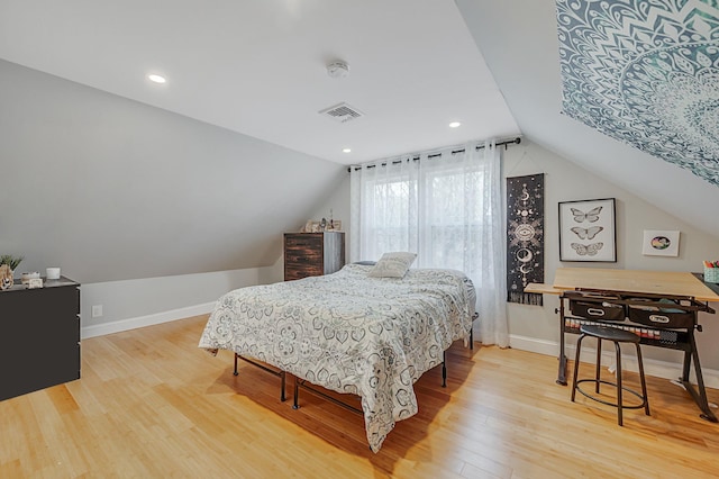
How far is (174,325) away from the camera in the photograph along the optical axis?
418 cm

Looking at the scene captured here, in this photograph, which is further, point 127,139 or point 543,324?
point 543,324

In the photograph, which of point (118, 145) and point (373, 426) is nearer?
point (373, 426)

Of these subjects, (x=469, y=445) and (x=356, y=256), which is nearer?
(x=469, y=445)

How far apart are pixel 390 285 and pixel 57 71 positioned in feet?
10.1

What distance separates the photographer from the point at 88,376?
2.66 metres

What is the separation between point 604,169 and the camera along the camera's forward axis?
102 inches

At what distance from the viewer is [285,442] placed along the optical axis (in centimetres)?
184

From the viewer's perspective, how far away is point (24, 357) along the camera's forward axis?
8.05ft

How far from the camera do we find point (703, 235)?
254 centimetres

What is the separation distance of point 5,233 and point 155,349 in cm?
170

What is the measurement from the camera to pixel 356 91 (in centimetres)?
228

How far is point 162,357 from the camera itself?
10.1 ft

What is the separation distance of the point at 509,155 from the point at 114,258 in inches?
192

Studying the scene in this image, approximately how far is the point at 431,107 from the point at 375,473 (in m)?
2.66

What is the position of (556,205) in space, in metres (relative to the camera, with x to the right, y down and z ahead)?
(2.10, -0.37, 3.16)

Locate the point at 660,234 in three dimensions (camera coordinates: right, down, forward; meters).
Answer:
(2.73, -0.05, 2.69)

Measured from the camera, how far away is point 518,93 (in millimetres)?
2129

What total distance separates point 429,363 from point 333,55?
2155 mm

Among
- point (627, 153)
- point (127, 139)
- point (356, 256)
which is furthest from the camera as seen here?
point (356, 256)

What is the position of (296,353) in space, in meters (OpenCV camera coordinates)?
(-0.44, 0.79, 2.07)

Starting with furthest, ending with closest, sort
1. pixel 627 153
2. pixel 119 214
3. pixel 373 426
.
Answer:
pixel 119 214 > pixel 627 153 > pixel 373 426

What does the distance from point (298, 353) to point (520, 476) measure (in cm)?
145
